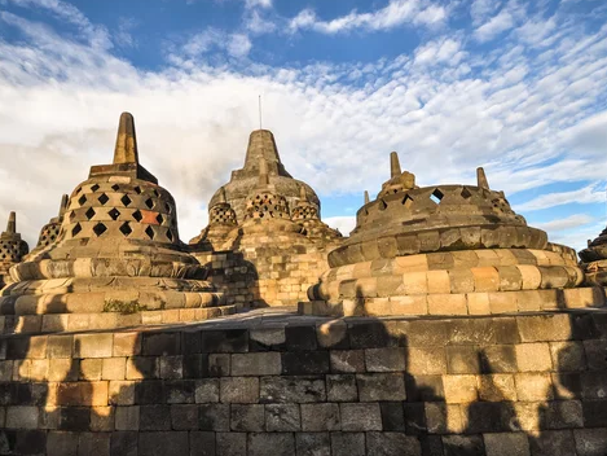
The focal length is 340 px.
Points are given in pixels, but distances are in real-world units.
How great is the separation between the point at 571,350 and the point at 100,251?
653 centimetres

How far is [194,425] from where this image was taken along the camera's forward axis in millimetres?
3617

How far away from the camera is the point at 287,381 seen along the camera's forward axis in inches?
144

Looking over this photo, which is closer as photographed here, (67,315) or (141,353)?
(141,353)

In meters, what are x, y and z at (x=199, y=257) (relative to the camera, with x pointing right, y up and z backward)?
(-4.35, -1.22, -13.92)

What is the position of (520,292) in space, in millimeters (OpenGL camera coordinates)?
(2614, -778, -4320)

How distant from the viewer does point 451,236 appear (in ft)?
16.4

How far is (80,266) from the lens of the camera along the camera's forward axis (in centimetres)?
522

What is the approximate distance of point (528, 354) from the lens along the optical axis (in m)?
3.62

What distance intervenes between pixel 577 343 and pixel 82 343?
5.36 m

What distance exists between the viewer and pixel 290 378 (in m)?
3.67

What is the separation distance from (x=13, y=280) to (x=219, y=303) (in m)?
3.83

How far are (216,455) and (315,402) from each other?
3.92ft

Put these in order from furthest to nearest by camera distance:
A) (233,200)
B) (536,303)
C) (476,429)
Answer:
(233,200), (536,303), (476,429)

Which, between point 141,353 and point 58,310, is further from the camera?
point 58,310

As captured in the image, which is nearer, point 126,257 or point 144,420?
point 144,420

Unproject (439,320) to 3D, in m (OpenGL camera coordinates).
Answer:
(1.41, -0.97, -3.68)

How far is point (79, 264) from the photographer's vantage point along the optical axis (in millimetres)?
5221

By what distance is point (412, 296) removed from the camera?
14.7ft

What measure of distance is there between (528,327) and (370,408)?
1820 millimetres

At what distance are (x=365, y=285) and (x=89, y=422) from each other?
3705mm

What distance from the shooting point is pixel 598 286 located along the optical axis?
4.83 metres

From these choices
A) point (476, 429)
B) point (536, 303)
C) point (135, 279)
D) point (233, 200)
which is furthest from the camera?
point (233, 200)
